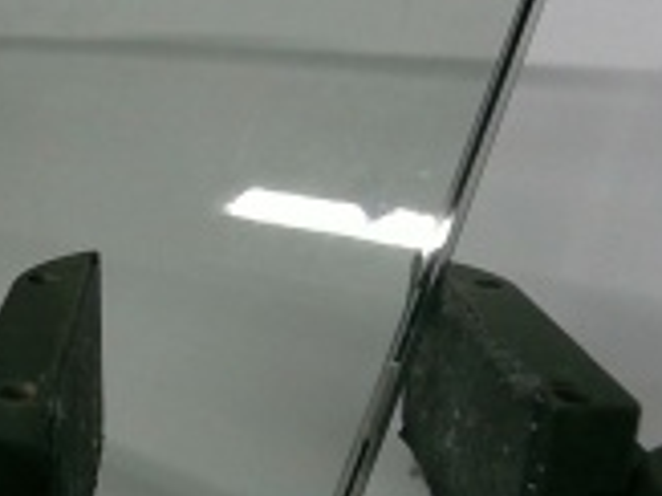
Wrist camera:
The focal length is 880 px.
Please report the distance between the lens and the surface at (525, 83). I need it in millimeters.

158mm

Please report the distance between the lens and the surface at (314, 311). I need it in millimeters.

148mm

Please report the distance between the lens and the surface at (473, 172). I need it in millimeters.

150mm

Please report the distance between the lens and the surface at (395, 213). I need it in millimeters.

149mm

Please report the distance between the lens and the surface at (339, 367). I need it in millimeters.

138mm

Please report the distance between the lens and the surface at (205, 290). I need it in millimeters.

163mm

